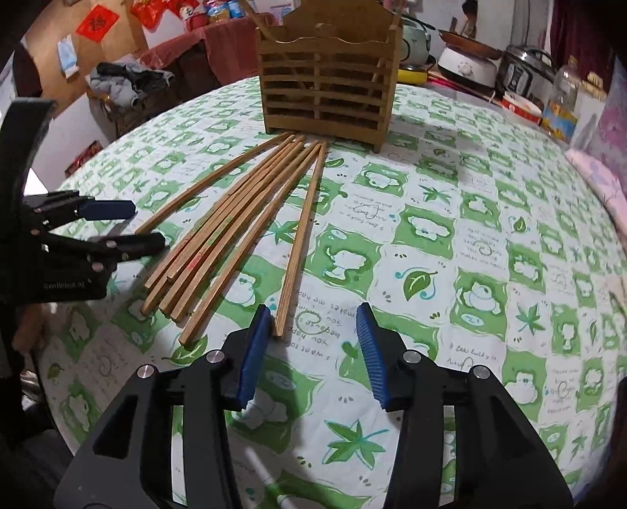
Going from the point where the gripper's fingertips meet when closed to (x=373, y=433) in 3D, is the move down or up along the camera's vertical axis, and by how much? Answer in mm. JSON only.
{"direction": "down", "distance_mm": 47}

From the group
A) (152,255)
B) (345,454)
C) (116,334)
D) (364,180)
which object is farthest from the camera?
(364,180)

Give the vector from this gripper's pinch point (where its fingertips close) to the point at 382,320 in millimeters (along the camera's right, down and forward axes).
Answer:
(36, 1, -8)

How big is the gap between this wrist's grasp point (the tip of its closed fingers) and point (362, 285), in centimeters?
3.2

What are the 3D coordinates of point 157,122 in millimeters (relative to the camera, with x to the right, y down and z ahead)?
(-316, -258, 360)

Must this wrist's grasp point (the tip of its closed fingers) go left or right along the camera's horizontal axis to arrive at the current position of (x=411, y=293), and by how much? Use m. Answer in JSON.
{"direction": "right", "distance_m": 0.056}

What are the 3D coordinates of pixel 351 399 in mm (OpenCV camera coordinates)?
(17, 70, 96)

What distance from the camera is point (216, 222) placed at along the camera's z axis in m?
0.166

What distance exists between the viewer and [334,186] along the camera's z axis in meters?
0.194

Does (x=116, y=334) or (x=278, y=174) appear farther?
(x=278, y=174)

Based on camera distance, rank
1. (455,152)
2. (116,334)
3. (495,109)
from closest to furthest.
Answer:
(116,334)
(455,152)
(495,109)

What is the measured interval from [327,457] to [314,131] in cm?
28.1

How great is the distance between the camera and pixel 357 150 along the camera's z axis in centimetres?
23.2

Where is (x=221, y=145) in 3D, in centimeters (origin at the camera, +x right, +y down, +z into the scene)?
(-10.9, -12.5, 25.1)

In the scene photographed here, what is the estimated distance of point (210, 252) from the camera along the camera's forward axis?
0.151 metres

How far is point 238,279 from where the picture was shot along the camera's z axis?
0.460 ft

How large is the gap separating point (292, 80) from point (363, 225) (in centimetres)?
17.5

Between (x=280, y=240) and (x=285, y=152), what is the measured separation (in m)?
0.114

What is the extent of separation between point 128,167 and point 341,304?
327 millimetres

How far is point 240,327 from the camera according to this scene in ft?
0.398

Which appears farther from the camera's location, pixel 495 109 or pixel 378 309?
pixel 495 109

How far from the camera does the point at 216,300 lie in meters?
0.131

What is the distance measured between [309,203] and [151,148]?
0.279 meters

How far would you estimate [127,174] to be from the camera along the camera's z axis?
0.762 ft

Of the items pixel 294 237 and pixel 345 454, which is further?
pixel 294 237

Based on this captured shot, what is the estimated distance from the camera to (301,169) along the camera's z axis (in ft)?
0.674

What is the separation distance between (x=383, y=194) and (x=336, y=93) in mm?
117
